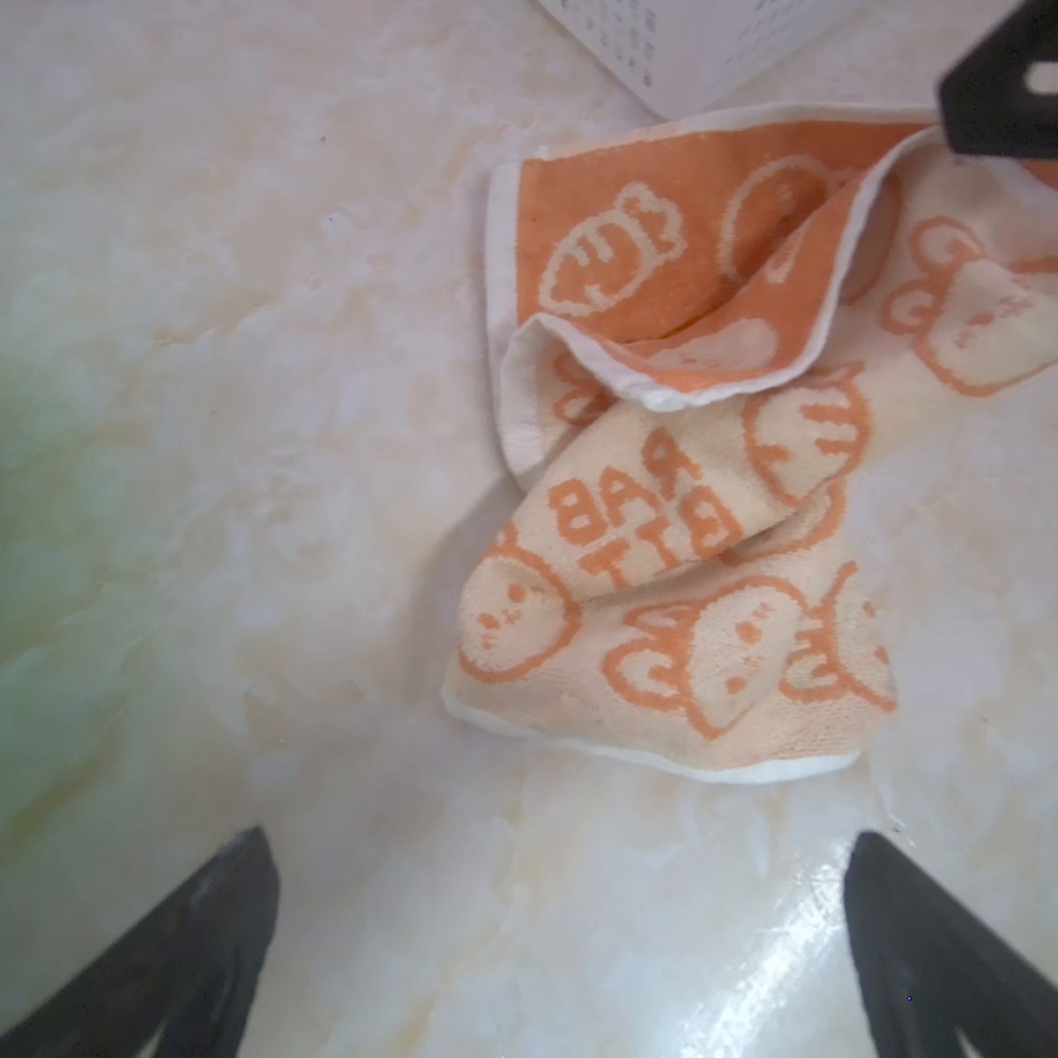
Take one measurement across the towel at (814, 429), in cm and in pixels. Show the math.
Physical span: about 21.2 cm
Edges: (782, 778), (844, 107)
Span in pixels = sqrt((844 - 782)^2 + (778 - 107)^2) = 674 px
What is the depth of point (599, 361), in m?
0.188
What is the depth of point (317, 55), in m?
0.302
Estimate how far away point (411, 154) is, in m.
0.288
